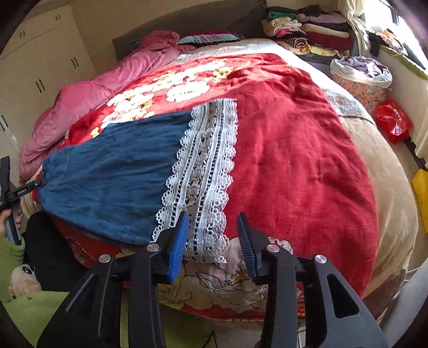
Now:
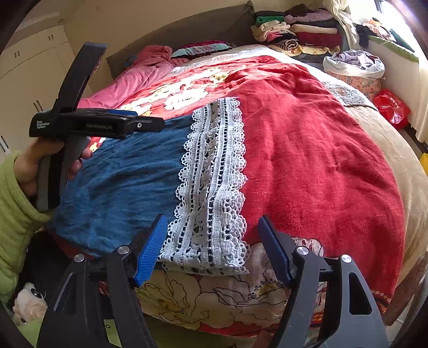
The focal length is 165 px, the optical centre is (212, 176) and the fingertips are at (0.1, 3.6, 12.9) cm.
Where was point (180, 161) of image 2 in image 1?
[175, 155]
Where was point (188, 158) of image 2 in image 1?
[183, 154]
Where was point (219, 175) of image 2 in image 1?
[209, 175]
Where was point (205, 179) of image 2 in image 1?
[196, 176]
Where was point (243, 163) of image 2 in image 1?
[232, 167]
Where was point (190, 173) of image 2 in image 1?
[182, 167]
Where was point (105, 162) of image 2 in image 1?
[106, 150]
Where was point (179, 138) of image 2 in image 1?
[176, 133]
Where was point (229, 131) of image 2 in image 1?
[223, 134]
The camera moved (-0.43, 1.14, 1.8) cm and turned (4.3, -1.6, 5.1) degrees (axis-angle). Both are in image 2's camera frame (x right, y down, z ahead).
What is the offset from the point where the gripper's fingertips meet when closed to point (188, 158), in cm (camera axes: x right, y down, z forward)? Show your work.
Match in image 1: (183, 154)
Lens distortion: small
With the camera's turn undone = (183, 154) rotated by (-4.3, 1.6, -5.1) degrees = (187, 169)
Disparity in y = 169 - 158 = 11 px
Pixels from centre = 169 - 176 = -7 px
Depth = (focal length × move down - pixels from centre × move ahead) / disparity = (165 × 1.14 - (-7) × 1.8) / 11 = (188.1 - (-12.6)) / 11 = 200.7 / 11 = 18.2 cm
Right of the camera = (x - centre x) × depth / focal length = (188 - 212) × 18.2 / 165 = -2.6 cm
Down from the camera = (y - centre y) × depth / focal length = (158 - 176) × 18.2 / 165 = -2.0 cm
Offset = (right, down, depth) - fingertips = (-2.6, -2.0, 18.2) - (0.1, 3.6, 12.9) = (-2.7, -5.6, 5.3) cm
Between the fingers? no
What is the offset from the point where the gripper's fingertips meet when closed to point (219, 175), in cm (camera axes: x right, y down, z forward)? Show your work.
Match in image 1: (209, 175)
Lens distortion: small
With the camera's turn undone = (209, 175) rotated by (-4.3, 1.6, -5.1) degrees = (214, 187)
Disparity in y = 187 - 175 = 12 px
Pixels from centre = 187 - 176 = 11 px
Depth = (focal length × move down - pixels from centre × move ahead) / disparity = (165 × 1.14 - 11 × 1.8) / 12 = (188.1 - 19.8) / 12 = 168.3 / 12 = 14.0 cm
Right of the camera = (x - centre x) × depth / focal length = (219 - 212) × 14.0 / 165 = 0.6 cm
Down from the camera = (y - centre y) × depth / focal length = (175 - 176) × 14.0 / 165 = -0.1 cm
Offset = (right, down, depth) - fingertips = (0.6, -0.1, 14.0) - (0.1, 3.6, 12.9) = (0.5, -3.7, 1.1) cm
Between the fingers? no
